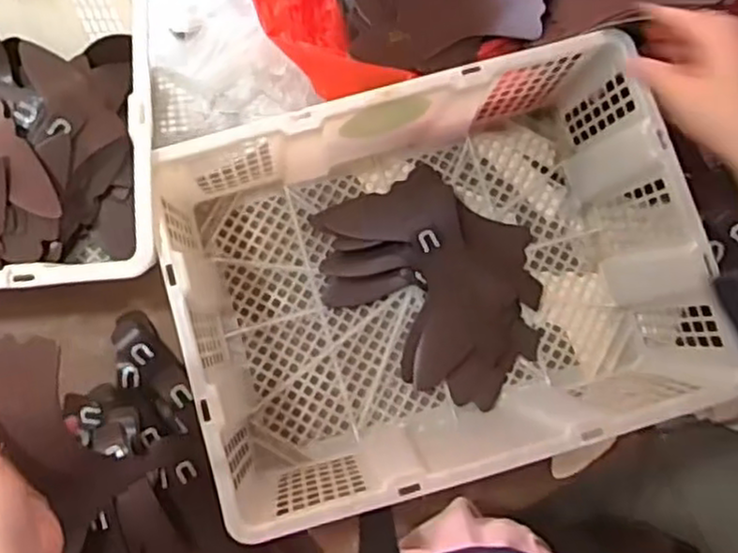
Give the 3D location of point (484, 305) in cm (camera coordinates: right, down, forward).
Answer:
(12.2, 2.8, 79.7)

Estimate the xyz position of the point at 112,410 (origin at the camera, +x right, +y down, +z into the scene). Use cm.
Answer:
(-26.8, 13.7, 74.5)

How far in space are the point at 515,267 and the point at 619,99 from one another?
0.675 feet

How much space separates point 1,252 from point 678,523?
142.2 centimetres

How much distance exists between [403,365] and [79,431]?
0.349 metres

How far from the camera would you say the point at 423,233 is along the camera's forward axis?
781 mm

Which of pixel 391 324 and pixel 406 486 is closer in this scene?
pixel 406 486

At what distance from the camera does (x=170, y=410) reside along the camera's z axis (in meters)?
0.732

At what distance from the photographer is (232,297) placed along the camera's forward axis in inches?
30.93

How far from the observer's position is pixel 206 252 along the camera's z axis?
78.4 cm

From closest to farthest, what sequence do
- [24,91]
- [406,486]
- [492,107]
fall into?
[406,486]
[24,91]
[492,107]

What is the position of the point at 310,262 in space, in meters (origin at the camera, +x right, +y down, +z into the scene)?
(-0.066, -0.017, 0.797)

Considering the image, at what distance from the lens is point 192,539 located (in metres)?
0.748

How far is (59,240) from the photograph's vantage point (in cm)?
72.7

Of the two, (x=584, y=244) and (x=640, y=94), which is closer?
(x=640, y=94)

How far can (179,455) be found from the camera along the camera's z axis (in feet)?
2.427

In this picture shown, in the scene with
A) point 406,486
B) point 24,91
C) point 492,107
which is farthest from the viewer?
point 492,107

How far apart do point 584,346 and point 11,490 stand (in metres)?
0.597

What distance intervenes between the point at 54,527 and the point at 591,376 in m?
0.566

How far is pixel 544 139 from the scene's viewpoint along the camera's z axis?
0.837 m

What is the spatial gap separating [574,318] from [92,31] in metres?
0.606

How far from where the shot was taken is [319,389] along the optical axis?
78.7cm

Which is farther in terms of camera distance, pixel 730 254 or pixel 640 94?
pixel 730 254
